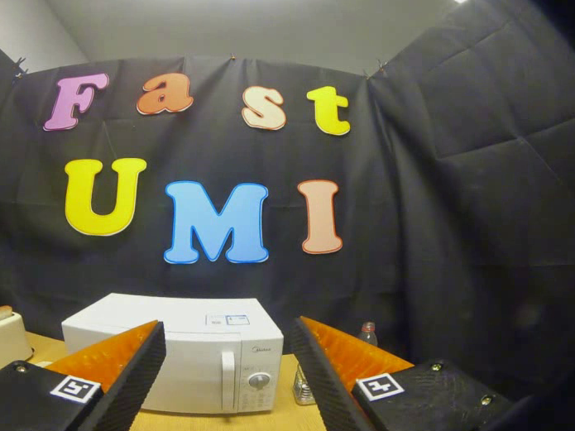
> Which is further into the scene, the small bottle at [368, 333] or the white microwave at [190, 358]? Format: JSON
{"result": "small bottle"}
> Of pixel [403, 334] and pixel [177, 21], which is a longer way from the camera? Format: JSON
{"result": "pixel [177, 21]"}
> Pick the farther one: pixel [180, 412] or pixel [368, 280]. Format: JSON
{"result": "pixel [368, 280]"}
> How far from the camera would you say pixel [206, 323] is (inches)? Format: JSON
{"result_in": 16.5}
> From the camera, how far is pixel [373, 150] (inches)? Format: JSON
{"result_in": 37.9}
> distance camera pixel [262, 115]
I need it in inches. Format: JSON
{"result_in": 36.7}
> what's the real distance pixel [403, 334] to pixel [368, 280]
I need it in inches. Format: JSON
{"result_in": 10.5}
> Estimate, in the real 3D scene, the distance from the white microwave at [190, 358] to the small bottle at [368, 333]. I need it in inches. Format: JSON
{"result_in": 12.9}
